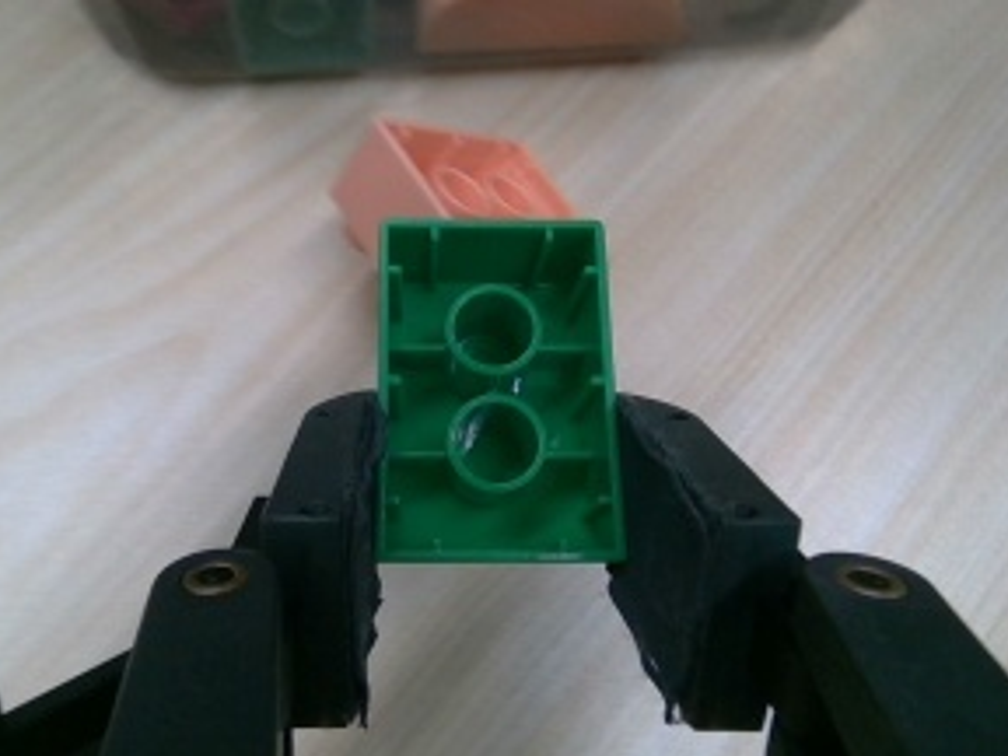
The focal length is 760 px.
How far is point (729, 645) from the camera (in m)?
0.077
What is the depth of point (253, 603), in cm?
6.9
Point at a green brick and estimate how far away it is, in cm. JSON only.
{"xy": [509, 344], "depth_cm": 12.0}
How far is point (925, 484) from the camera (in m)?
0.158
